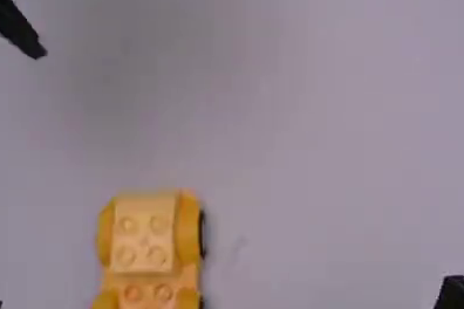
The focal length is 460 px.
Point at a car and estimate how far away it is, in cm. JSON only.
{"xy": [147, 285], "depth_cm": 23.8}
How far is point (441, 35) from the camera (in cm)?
32.1
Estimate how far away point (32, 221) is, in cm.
28.6
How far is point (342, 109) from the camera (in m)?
0.302
